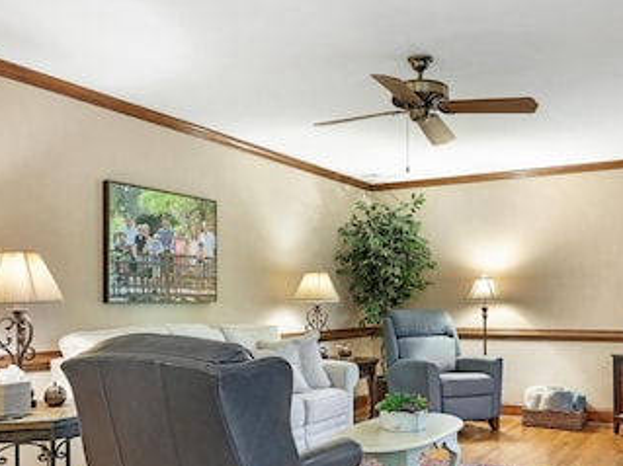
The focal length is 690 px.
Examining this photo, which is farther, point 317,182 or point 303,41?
point 317,182

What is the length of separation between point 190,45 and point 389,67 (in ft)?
3.46

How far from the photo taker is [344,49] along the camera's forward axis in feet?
11.9

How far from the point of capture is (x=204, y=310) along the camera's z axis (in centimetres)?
522

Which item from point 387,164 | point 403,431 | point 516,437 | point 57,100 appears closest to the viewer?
point 403,431

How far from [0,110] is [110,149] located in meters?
0.76

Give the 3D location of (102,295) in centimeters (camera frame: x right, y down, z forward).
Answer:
(-131, 41, 444)

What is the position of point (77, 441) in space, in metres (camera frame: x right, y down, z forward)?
(-1.41, 1.27, 4.16)

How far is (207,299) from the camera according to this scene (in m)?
5.23

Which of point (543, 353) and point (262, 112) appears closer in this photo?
point (262, 112)

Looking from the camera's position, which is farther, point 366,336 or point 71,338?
point 366,336

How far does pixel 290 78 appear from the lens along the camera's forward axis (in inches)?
162

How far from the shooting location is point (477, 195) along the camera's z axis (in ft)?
22.7

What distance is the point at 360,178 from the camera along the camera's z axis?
7196 mm

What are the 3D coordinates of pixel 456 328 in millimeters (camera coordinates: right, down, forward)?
(1483, 983, 6851)

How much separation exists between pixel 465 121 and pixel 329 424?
238 centimetres

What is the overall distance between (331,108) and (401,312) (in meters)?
2.19

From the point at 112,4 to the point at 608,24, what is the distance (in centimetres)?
226

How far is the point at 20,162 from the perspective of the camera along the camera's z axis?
13.3 ft

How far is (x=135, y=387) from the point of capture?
7.20 feet

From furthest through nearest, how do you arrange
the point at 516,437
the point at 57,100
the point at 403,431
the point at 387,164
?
the point at 387,164
the point at 516,437
the point at 57,100
the point at 403,431

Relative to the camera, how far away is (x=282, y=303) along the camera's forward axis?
6110 mm

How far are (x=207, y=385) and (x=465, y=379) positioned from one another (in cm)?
393
